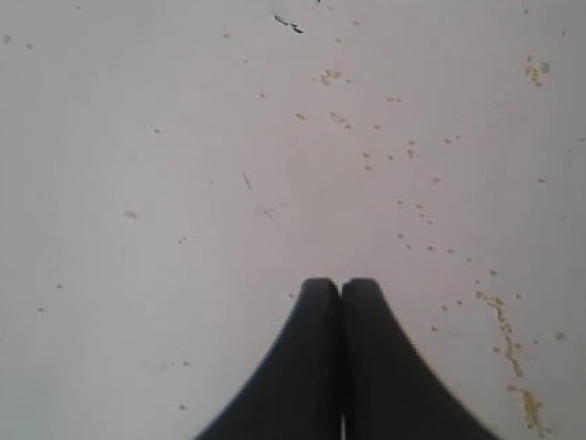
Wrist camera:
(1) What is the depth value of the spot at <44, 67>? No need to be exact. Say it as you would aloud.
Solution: two hundred ninety-one millimetres
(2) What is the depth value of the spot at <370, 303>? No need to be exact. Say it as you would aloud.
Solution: one hundred five millimetres
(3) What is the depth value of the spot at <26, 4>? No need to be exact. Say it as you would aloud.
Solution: two hundred ninety-four millimetres
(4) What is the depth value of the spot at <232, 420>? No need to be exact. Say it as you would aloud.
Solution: seventy-eight millimetres
